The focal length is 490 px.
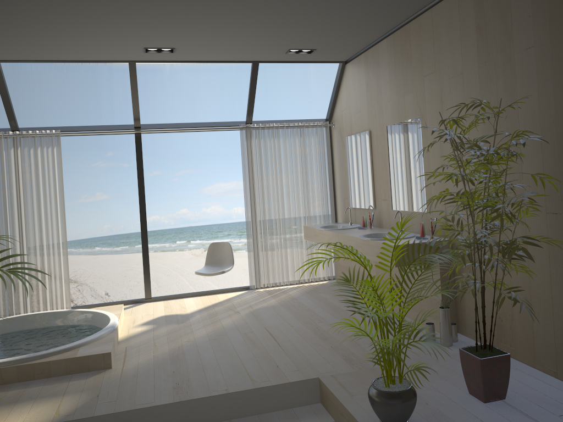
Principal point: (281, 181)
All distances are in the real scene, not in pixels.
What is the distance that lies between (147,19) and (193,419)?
3.06 meters

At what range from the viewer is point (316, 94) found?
16417 millimetres

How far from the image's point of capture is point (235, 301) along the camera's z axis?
18.5 ft

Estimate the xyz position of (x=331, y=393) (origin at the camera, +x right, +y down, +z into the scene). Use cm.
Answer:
(31, 133, 306)

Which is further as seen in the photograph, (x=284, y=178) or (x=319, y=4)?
(x=284, y=178)

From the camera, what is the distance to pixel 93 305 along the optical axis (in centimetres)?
574

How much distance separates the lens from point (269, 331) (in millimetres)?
4386

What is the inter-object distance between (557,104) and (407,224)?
6.73 feet

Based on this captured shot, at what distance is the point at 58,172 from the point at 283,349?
3.42m

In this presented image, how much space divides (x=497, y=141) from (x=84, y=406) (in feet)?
10.7

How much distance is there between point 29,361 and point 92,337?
1.67 ft

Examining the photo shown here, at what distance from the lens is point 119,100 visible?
15606 millimetres

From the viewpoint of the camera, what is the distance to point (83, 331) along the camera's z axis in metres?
4.73

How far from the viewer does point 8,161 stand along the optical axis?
544 cm

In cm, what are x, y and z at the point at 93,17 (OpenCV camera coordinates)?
(-151, -132, 391)

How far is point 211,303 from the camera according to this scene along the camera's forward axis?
562 cm

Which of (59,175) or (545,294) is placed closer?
(545,294)

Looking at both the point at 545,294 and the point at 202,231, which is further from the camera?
the point at 202,231

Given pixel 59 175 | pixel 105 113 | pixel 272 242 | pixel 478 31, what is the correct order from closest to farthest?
pixel 478 31 → pixel 59 175 → pixel 272 242 → pixel 105 113

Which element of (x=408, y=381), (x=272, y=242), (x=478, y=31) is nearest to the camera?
(x=408, y=381)

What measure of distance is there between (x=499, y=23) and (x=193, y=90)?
1376cm

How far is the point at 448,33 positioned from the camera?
3894 millimetres

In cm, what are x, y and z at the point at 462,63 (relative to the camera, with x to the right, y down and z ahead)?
(139, -91, 374)
